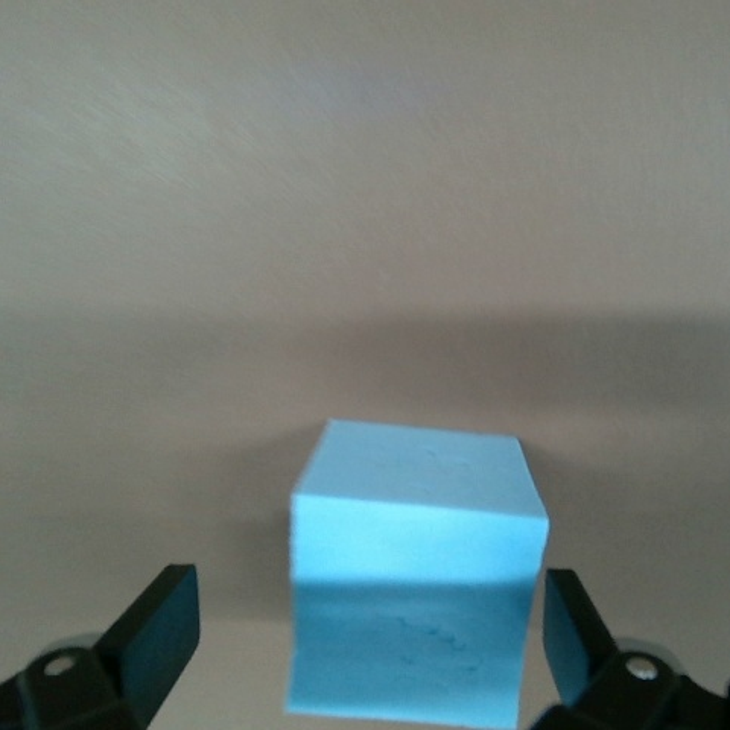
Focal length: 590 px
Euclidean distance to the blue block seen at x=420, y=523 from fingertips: 40 millimetres.
